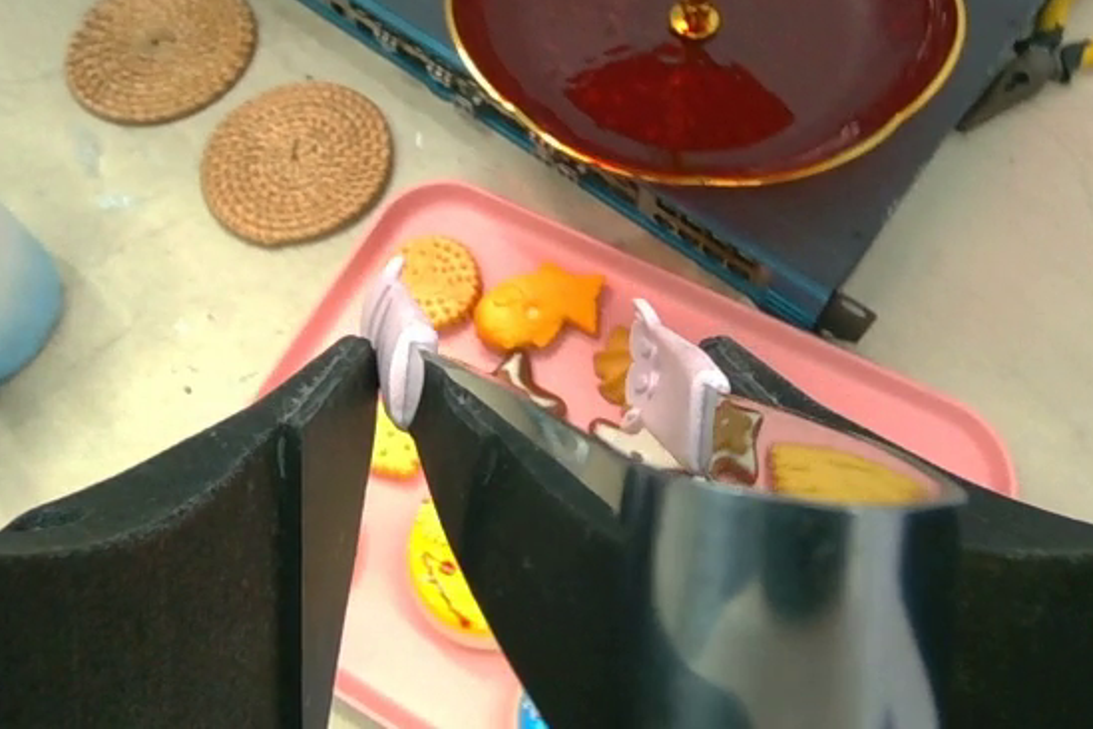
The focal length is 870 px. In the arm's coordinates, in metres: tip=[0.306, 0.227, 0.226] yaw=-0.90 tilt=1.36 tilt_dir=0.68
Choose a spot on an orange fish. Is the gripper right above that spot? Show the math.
Orange fish: pixel (520, 315)
Going straight down, the gripper lands at: (571, 549)
Gap right in the image ≈ -0.022 m
Gap up in the image ≈ 0.098 m
Image right, in the arm's axes = (cos(yaw), sin(yaw)) = (cos(-0.90), sin(-0.90)) = (0.622, -0.783)
Image up, in the arm's axes = (-sin(yaw), cos(yaw)) = (0.783, 0.622)
Move = gap right × image right + gap up × image up = -0.022 × (0.622, -0.783) + 0.098 × (0.783, 0.622) = (0.063, 0.078) m
New position = tip + move = (0.306, 0.227) + (0.063, 0.078) = (0.369, 0.305) m
Distance to move = √(0.063² + 0.078²) = 0.100 m
Lined up (within 0.02 m)? 0.100 ≥ 0.02, so no
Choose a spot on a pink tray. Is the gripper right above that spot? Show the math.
Pink tray: pixel (415, 680)
Going straight down, the gripper lands at: (571, 549)
Gap right in the image ≈ -0.061 m
Gap up in the image ≈ -0.050 m
Image right, in the arm's axes = (cos(yaw), sin(yaw)) = (cos(-0.90), sin(-0.90)) = (0.622, -0.783)
Image up, in the arm's axes = (-sin(yaw), cos(yaw)) = (0.783, 0.622)
Move = gap right × image right + gap up × image up = -0.061 × (0.622, -0.783) + (-0.050) × (0.783, 0.622) = (-0.077, 0.017) m
New position = tip + move = (0.306, 0.227) + (-0.077, 0.017) = (0.229, 0.244) m
Distance to move = √((-0.077)² + 0.017²) = 0.079 m
Lined up (within 0.02 m)? 0.079 ≥ 0.02, so no
